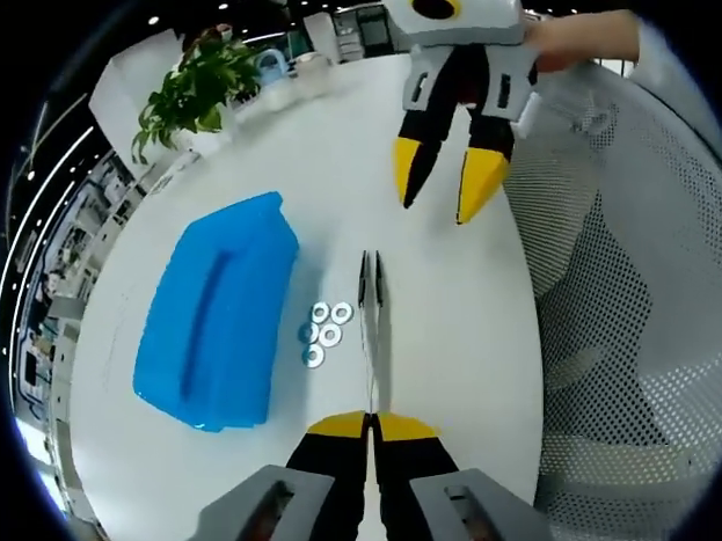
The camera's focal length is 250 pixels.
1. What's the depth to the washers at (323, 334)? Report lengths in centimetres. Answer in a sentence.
The distance between the lens and the washers at (323, 334) is 15.8 centimeters.
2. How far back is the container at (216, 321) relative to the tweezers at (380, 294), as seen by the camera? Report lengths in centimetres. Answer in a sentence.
Behind the tweezers at (380, 294), at a greater camera distance, sits the container at (216, 321), by 2.6 centimeters.
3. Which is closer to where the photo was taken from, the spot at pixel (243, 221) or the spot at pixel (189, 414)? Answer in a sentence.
The spot at pixel (243, 221) and the spot at pixel (189, 414) differ in depth, and the closer of them is the spot at pixel (189, 414).
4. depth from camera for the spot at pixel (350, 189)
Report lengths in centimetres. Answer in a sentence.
The photo places the spot at pixel (350, 189) at a depth of 23.9 centimeters.
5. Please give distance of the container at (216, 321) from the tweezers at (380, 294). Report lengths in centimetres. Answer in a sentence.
distance from the container at (216, 321) to the tweezers at (380, 294) is roughly 14.8 centimeters
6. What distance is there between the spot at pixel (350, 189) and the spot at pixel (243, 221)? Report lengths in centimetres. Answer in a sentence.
The distance from the spot at pixel (350, 189) to the spot at pixel (243, 221) is 10.9 centimeters.
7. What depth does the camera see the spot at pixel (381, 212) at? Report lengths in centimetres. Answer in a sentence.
From the viewpoint of this photo, the spot at pixel (381, 212) is 20.8 centimeters away.
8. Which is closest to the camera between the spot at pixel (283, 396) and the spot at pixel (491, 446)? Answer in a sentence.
Of the spot at pixel (283, 396) and the spot at pixel (491, 446), the lower depth value goes to the spot at pixel (491, 446).
